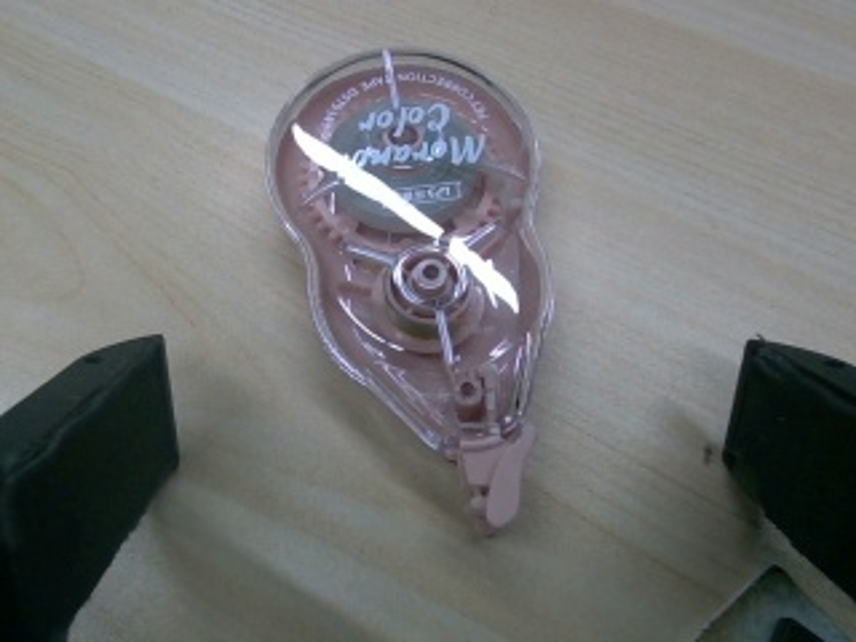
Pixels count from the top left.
Query: Give me the longest visible dimension of the pink tape dispenser seen at column 402, row 159. (Unit: inches) Round it. Return JSON.
Result: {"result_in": 3}
Query: What is the distance between the camera and the pink tape dispenser seen at column 402, row 159 in inches? Round it. Return JSON.
Result: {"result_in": 4}
Query: narrower than 0.74 inches, the pink tape dispenser seen at column 402, row 159? Return JSON.
Result: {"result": false}
